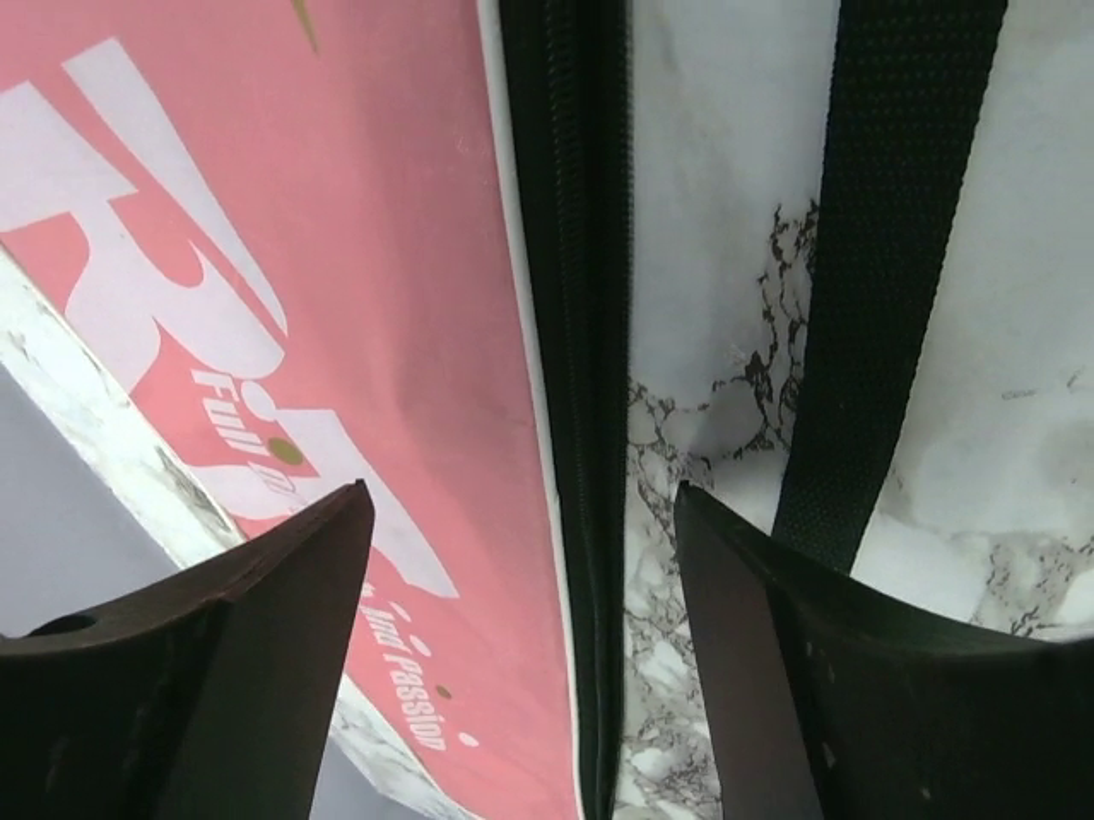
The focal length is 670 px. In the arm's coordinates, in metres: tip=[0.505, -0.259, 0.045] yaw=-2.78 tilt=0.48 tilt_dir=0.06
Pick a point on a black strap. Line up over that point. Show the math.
Black strap: at (913, 58)
Going straight down, the gripper lands at: (546, 467)
Gap right in the picture ≈ 0.049 m
Gap up in the picture ≈ 0.090 m
Picture right, in the arm's axes = (cos(yaw), sin(yaw)) = (cos(-2.78), sin(-2.78)) = (-0.935, -0.354)
Picture up, in the arm's axes = (-sin(yaw), cos(yaw)) = (0.354, -0.935)
Move = gap right · picture right + gap up · picture up = 0.049 · (-0.935, -0.354) + 0.090 · (0.354, -0.935) = (-0.014, -0.101) m
Target = tip + move = (0.505, -0.259) + (-0.014, -0.101) = (0.491, -0.360) m
Distance to move = √((-0.014)² + (-0.101)²) = 0.102 m
Lined up already (within 0.02 m)? 0.102 ≥ 0.02, so no
